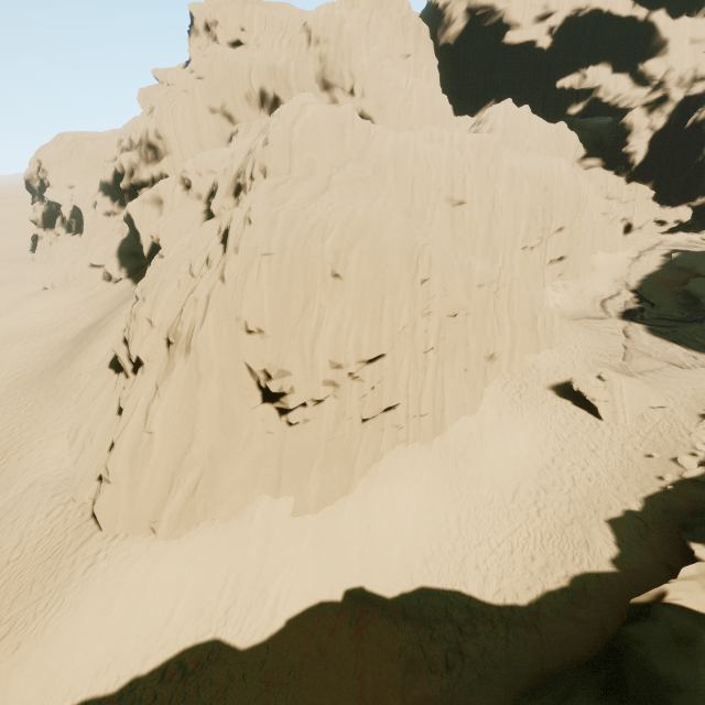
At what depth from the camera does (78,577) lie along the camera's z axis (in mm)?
11375

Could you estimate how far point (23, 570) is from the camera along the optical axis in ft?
39.6

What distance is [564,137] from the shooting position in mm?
40031

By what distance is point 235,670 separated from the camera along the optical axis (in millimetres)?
10281

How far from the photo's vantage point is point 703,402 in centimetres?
1903

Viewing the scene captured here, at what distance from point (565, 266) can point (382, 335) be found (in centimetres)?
2693

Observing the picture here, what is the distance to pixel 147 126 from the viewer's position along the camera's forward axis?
32438 millimetres

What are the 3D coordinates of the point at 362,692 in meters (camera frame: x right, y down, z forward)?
(0.30, 9.81, 10.18)

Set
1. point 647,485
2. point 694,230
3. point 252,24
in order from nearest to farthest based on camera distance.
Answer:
point 647,485, point 252,24, point 694,230

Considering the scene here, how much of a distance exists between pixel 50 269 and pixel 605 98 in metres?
65.9

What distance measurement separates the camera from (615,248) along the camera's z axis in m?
37.6

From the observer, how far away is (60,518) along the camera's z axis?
13.4 metres

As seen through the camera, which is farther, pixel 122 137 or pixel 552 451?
pixel 122 137

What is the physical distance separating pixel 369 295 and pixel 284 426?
6368mm

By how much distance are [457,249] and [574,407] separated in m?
12.2

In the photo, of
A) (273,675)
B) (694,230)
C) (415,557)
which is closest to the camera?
(273,675)

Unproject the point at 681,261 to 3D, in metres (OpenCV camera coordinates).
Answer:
(30.52, -8.44, 32.72)

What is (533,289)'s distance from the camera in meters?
28.2

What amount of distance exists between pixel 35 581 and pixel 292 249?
14.4 meters

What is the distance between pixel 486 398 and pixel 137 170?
3869 cm

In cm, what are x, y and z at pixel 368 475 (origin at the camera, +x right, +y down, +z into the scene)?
(69, 532, 1526)

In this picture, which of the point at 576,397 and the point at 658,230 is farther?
the point at 658,230

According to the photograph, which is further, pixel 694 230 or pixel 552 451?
pixel 694 230
